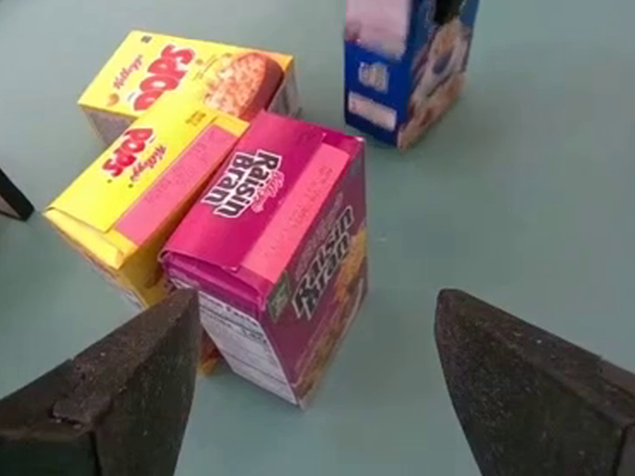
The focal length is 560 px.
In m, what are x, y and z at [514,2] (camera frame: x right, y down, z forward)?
(0.141, -0.170, 0.406)

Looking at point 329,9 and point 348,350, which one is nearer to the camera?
point 348,350

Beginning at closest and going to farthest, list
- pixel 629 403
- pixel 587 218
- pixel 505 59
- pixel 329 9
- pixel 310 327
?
pixel 629 403 → pixel 310 327 → pixel 587 218 → pixel 505 59 → pixel 329 9

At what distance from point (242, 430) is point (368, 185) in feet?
0.511

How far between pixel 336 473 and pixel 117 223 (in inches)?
6.00

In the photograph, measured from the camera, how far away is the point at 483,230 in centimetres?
31.3

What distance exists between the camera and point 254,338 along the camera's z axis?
0.655 ft

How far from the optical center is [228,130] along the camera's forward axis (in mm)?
204

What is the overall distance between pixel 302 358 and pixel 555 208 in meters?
0.176

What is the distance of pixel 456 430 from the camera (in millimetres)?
261

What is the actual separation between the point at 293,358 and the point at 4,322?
192 mm

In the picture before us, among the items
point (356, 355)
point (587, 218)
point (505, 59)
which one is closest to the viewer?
point (356, 355)

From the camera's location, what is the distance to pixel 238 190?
0.608 feet

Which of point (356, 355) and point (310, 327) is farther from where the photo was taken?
point (356, 355)

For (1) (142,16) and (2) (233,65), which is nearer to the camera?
(2) (233,65)

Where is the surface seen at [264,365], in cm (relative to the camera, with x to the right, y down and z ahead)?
(-2.2, 5.2, 22.7)

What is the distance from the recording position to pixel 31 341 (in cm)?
29.8

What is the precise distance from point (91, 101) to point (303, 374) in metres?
0.216

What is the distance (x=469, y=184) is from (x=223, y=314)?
19.1 centimetres

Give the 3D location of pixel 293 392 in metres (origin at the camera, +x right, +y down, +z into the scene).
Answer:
(-0.011, 0.067, 0.244)

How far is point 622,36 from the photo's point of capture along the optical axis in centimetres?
37.9

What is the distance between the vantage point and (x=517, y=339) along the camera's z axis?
0.085 meters

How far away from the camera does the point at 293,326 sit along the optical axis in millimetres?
203
